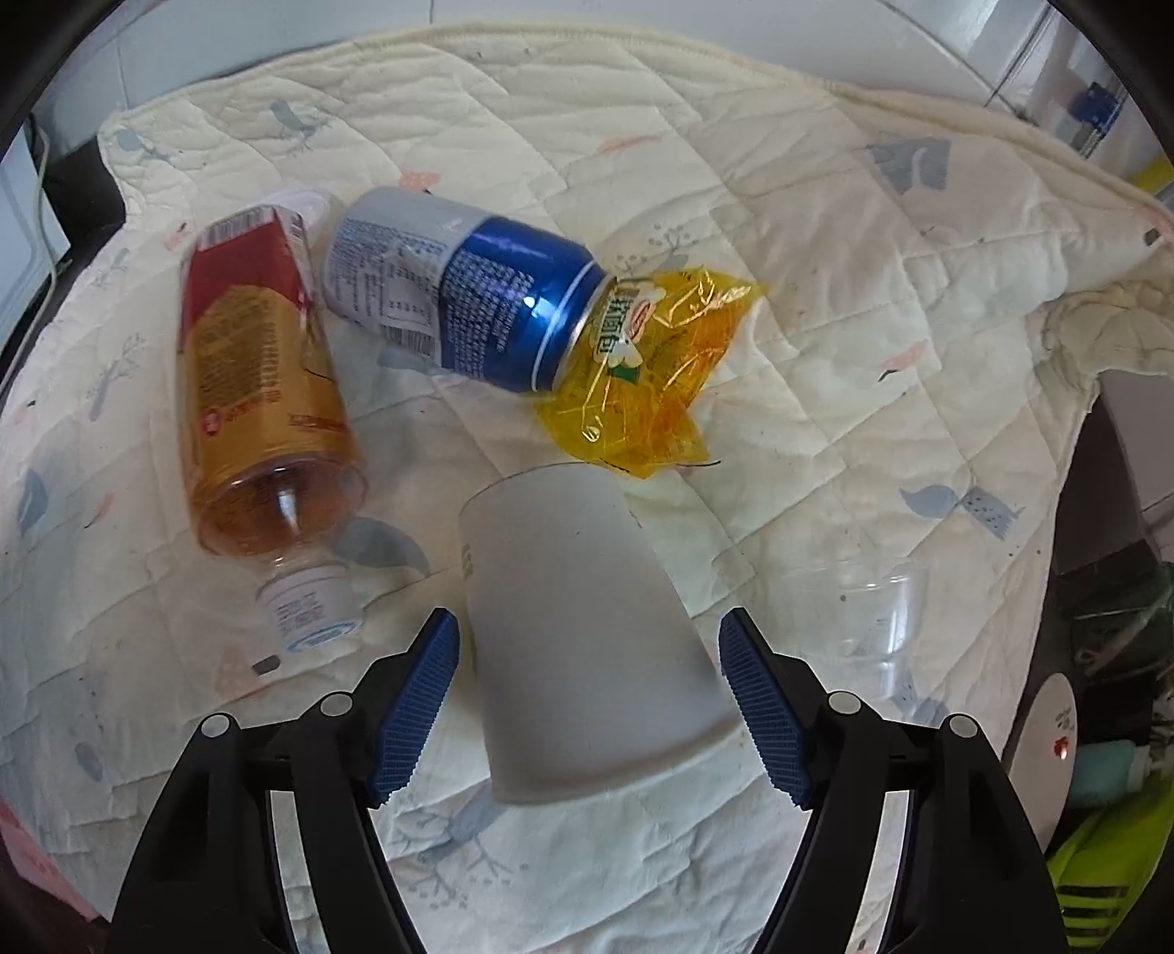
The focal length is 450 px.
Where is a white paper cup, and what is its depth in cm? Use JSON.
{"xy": [601, 690], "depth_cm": 9.3}
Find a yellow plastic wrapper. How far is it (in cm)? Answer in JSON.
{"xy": [658, 332], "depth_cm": 16.4}
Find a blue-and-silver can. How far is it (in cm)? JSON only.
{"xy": [486, 296], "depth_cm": 13.7}
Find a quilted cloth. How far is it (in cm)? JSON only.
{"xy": [935, 352], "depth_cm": 16.4}
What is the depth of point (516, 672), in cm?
10.1
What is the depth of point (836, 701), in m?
0.073
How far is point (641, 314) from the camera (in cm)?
15.4
